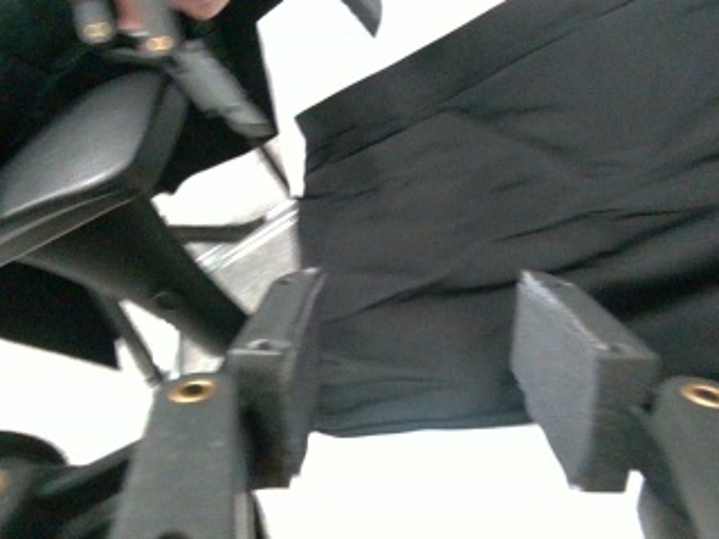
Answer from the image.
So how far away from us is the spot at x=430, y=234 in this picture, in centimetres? 19.4 cm
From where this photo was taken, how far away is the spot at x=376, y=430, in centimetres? 17.0 cm
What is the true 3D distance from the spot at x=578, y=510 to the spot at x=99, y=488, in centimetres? 11.7 cm
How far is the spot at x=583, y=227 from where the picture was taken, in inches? 6.3 in
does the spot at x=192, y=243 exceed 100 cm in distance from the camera Yes
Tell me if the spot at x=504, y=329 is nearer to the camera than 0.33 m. Yes
